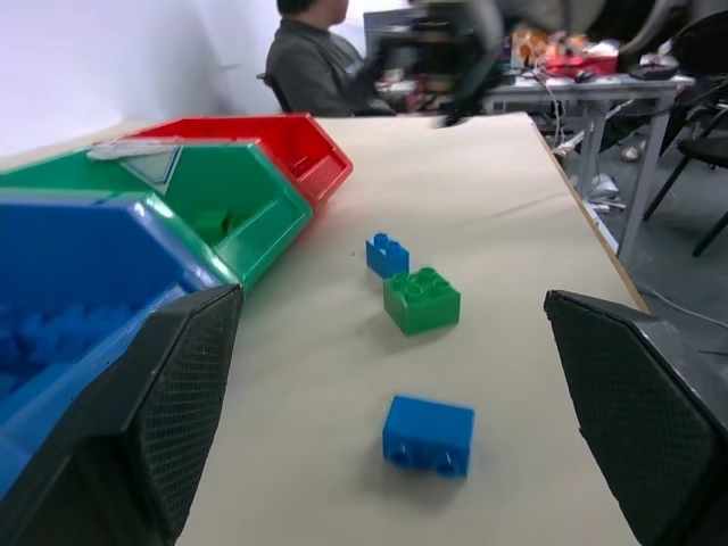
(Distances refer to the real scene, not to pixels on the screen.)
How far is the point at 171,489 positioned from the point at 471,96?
12.79 inches

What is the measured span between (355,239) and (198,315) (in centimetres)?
27.4

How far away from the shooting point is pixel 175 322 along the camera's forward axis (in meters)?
0.072

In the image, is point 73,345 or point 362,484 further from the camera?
point 73,345

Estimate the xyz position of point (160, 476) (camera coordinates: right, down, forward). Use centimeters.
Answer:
(-2.8, 2.8, 6.2)

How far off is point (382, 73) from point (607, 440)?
322 mm

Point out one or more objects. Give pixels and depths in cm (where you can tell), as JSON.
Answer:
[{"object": "seated person", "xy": [321, 66], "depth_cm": 99.9}, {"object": "cluttered desk", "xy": [603, 83]}]

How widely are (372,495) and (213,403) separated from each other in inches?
3.83

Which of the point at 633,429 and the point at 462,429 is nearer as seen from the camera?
the point at 633,429

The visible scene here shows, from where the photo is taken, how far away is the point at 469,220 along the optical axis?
363 mm

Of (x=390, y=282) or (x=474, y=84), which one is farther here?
(x=474, y=84)

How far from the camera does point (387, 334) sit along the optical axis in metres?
0.241

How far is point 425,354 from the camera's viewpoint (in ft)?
0.738

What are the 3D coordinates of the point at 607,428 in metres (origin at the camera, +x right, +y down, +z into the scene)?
(0.043, 0.027, 0.077)

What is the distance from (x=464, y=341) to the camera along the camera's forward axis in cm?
23.1

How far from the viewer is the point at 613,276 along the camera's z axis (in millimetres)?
279

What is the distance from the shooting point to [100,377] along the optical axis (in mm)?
63

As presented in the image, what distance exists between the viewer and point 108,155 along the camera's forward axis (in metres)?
0.331
